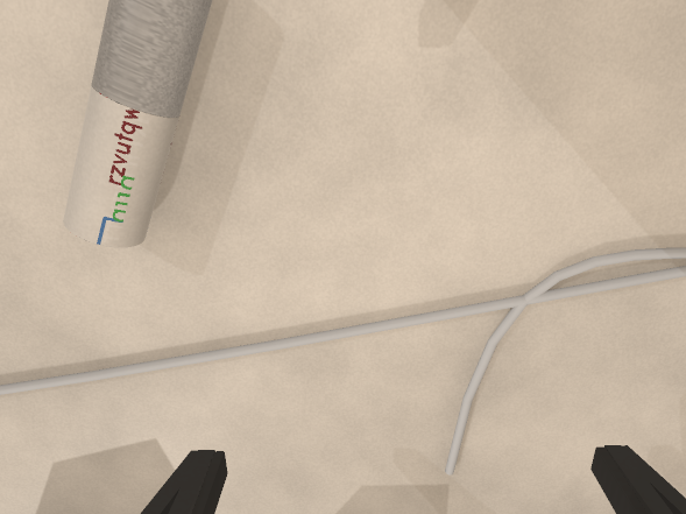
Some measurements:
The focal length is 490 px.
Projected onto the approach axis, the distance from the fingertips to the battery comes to 3.1 centimeters.
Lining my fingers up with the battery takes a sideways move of 5.8 centimeters left.
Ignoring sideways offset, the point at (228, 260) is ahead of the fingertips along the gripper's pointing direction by 4.9 centimeters.
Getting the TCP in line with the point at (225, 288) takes 4.9 centimeters left and 1.7 centimeters up.
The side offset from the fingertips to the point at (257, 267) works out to 3.9 centimeters left.
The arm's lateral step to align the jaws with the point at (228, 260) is 4.7 centimeters left.
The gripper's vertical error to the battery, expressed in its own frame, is 6.5 centimeters up.
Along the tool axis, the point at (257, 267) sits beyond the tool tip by 4.9 centimeters.
